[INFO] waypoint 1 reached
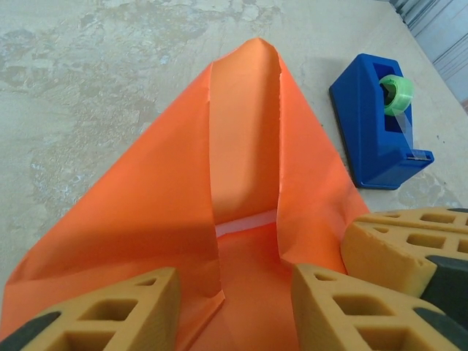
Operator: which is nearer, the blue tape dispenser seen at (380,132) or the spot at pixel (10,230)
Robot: the spot at pixel (10,230)
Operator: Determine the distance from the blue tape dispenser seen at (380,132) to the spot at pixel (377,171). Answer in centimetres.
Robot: approx. 4.4 cm
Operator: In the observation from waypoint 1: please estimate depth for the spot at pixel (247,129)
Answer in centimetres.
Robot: approx. 9.8 cm
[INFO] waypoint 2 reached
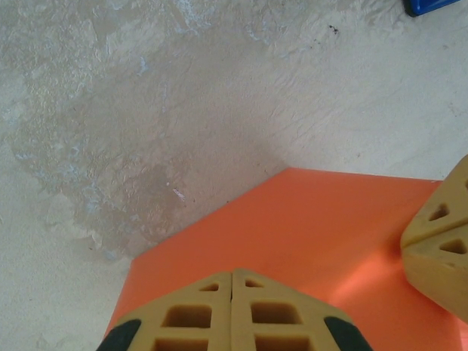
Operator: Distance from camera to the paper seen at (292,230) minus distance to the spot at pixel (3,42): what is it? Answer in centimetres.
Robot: approx. -5.9 cm
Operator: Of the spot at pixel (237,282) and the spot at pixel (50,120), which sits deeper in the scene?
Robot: the spot at pixel (50,120)
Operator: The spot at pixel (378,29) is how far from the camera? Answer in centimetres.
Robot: approx. 24.8 cm
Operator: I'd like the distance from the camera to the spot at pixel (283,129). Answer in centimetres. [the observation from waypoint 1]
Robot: approx. 9.6 cm
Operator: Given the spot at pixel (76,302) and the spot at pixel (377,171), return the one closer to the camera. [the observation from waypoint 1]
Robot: the spot at pixel (76,302)
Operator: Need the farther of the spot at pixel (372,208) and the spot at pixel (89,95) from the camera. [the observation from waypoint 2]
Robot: the spot at pixel (89,95)
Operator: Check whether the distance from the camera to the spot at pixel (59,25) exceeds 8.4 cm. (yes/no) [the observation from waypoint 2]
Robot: yes
